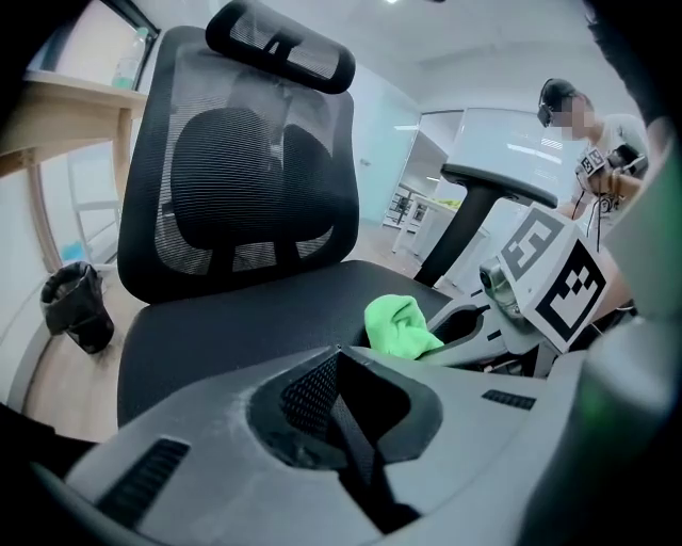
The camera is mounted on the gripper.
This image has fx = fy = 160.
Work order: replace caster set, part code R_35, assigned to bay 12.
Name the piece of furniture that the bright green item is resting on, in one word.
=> Chair
In this image, which is closer: the spot at pixel x=485, y=330 or the spot at pixel x=375, y=238?
=> The spot at pixel x=485, y=330, by the look of it.
Out of the point at x=234, y=320 and the spot at pixel x=426, y=143, which is closer in?
=> The point at x=234, y=320 is closest.
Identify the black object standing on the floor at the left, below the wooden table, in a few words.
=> A lined trash bin
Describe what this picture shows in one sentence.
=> A wide-angle view from a gripper shows a black office chair with a bright green cloth on it, while a person stands in the background of a bright room.
Roughly how much farther back than the cloth at x=400, y=325 is the spot at pixel x=260, y=197 (cm)?
=> About 9.6 centimetres.
So how far is the cloth at x=400, y=325 from the spot at pixel x=406, y=137 (cm)?
=> approx 325.4 centimetres
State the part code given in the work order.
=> R_35
